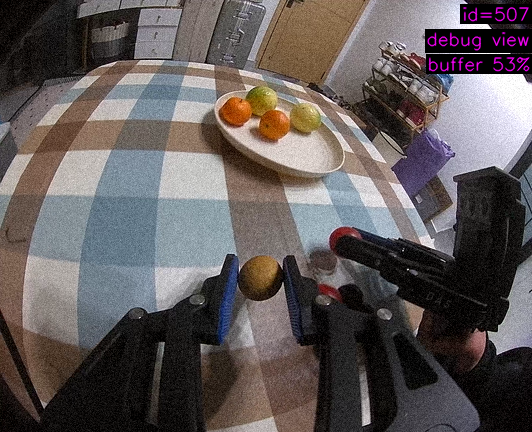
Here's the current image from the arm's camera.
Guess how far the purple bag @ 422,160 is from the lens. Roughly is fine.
115 centimetres.

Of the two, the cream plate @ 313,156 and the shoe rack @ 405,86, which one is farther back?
The shoe rack.

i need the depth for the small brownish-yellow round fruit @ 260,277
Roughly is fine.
11 centimetres.

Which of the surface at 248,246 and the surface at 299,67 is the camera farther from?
The surface at 299,67.

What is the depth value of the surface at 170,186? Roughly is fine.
20 centimetres.

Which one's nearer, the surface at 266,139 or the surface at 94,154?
The surface at 94,154.

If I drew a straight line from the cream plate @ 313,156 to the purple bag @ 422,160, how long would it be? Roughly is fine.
143 centimetres.

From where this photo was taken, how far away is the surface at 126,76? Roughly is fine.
31 centimetres.

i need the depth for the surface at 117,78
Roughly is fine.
29 centimetres.

